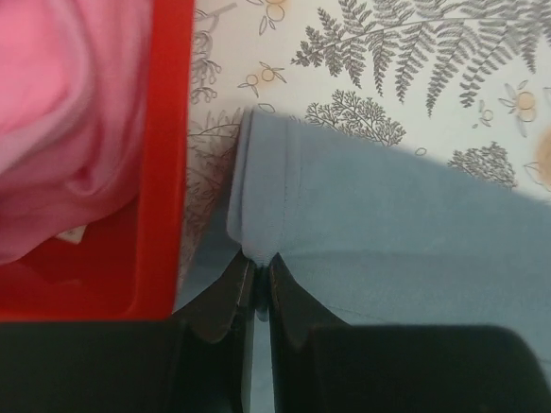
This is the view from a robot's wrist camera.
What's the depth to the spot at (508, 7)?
That's 21.4 centimeters.
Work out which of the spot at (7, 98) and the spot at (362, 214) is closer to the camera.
That's the spot at (7, 98).
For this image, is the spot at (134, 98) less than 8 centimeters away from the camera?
No
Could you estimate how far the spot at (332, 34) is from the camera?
About 20.4 centimeters from the camera.
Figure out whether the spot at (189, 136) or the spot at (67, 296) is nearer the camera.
The spot at (67, 296) is in front.
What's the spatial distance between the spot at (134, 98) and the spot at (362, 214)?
Close to 11.7 centimeters.
